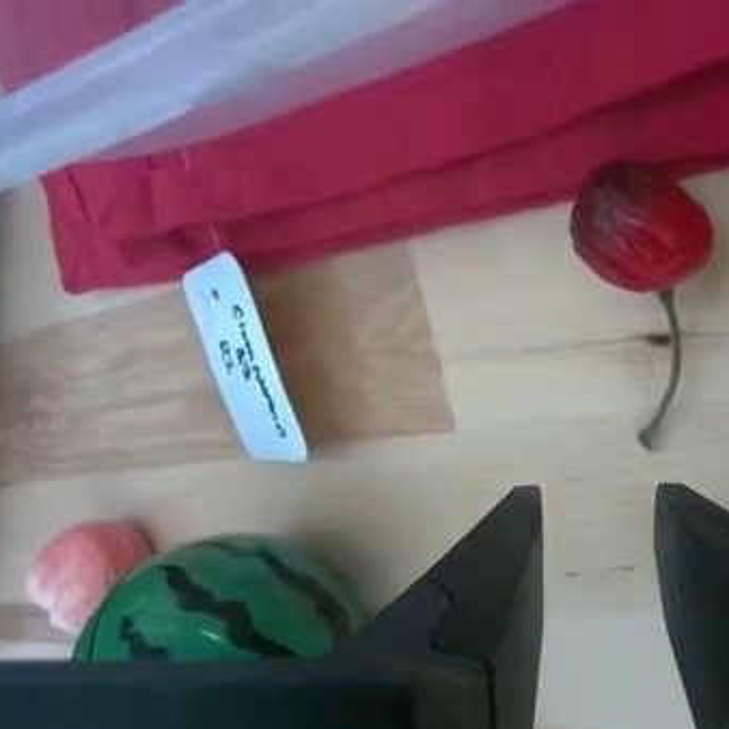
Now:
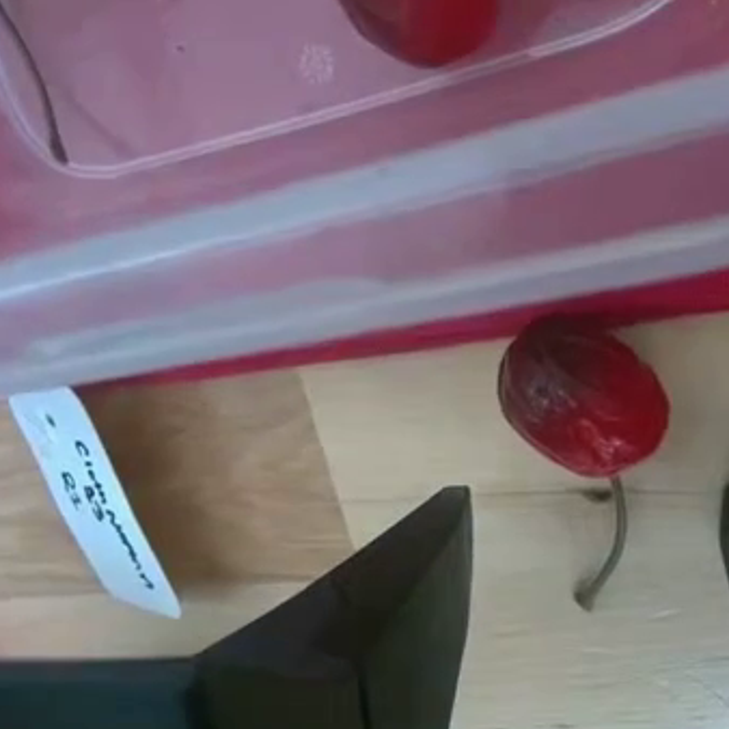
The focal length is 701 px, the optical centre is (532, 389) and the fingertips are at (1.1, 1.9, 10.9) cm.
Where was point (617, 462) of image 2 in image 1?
[669, 273]
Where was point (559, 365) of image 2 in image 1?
[615, 188]
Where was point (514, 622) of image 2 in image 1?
[584, 466]
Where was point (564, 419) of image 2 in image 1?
[621, 238]
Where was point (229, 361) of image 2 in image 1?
[354, 235]
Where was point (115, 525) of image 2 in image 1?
[259, 379]
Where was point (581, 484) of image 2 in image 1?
[643, 328]
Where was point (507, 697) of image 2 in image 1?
[578, 540]
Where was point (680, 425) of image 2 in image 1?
out of view
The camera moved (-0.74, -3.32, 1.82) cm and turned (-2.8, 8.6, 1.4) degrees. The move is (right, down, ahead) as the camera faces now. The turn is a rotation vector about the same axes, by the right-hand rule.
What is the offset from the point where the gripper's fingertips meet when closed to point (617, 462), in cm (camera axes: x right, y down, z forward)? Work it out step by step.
In image 1: (669, 273)
Lens distortion: small
Without the rotation = (669, 273) rotated by (2.8, -8.6, -1.4) degrees = (560, 238)
Disparity in y = 238 - 462 = -224 px
Pixels from centre = 238 - 389 = -151 px
Depth = (focal length * move down - pixels from centre * move ahead) / disparity = (701 * (-3.32) - (-151) * 1.82) / (-224) = (-2327.32 - (-274.82)) / (-224) = -2052.5 / (-224) = 9.2 cm
Right of the camera = (x - centre x) * depth / focal length = (617 - 532) * 9.2 / 701 = 1.1 cm
Down from the camera = (y - centre y) * depth / focal length = (462 - 389) * 9.2 / 701 = 1.0 cm
From the fingertips = (right, down, depth) - fingertips = (1.1, 1.0, 9.2) - (1.1, 1.9, 10.9) = (0.0, -0.9, -1.7) cm
Would closing now pinch that exact spot? maybe
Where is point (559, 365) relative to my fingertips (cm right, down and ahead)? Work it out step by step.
In image 1: (615, 188)
Lens distortion: small
Without the rotation = (615, 188) rotated by (2.8, -8.6, -1.4) degrees = (504, 151)
Disparity in y = 151 - 365 = -214 px
Pixels from centre = 151 - 389 = -238 px
Depth = (focal length * move down - pixels from centre * move ahead) / disparity = (701 * (-3.32) - (-238) * 1.82) / (-214) = (-2327.32 - (-433.16)) / (-214) = -1894.16 / (-214) = 8.9 cm
Right of the camera = (x - centre x) * depth / focal length = (559 - 532) * 8.9 / 701 = 0.3 cm
Down from the camera = (y - centre y) * depth / focal length = (365 - 389) * 8.9 / 701 = -0.3 cm
From the fingertips = (right, down, depth) - fingertips = (0.3, -0.3, 8.9) - (1.1, 1.9, 10.9) = (-0.8, -2.2, -2.0) cm
Would closing now pinch that exact spot? no
